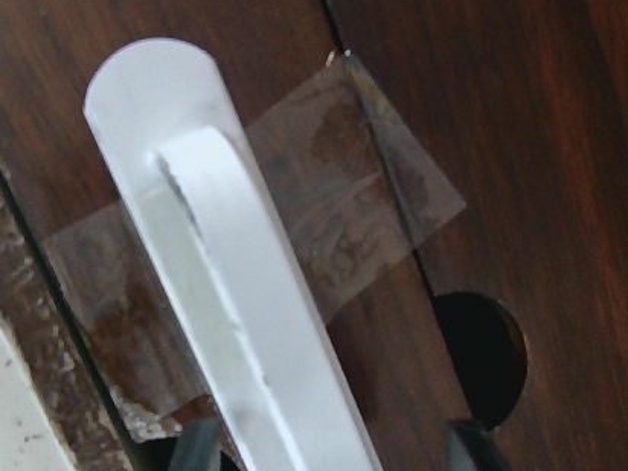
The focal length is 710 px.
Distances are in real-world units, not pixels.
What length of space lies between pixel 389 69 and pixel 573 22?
5.0cm

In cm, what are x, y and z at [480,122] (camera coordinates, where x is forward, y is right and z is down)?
(18.0, 4.1, -2.8)

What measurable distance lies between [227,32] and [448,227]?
7.1 centimetres

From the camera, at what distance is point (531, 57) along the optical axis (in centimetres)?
18.2

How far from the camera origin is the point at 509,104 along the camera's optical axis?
7.15 inches

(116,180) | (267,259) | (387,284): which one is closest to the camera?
(267,259)

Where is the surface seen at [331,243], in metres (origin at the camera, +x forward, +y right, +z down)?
(0.173, 0.004, 0.002)

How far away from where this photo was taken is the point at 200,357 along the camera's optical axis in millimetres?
160

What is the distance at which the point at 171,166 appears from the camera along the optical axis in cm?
13.3

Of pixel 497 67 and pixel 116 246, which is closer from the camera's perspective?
pixel 116 246

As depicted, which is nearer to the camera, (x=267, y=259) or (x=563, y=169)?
(x=267, y=259)

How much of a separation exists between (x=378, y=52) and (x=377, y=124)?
0.017m

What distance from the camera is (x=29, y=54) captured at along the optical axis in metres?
0.152

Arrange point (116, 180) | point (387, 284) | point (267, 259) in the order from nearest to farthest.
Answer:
point (267, 259) < point (116, 180) < point (387, 284)

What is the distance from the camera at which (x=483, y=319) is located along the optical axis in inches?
7.31

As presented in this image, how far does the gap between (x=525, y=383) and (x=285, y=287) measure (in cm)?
8.9

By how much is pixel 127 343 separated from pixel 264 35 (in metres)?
0.077

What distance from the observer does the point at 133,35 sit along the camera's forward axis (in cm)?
15.7

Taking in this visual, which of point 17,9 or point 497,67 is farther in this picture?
point 497,67

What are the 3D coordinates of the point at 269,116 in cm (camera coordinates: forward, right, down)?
(16.6, -1.0, -2.7)

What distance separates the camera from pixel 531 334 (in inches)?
7.46

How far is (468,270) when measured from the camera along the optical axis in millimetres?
183

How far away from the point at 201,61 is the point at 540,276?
0.102 m
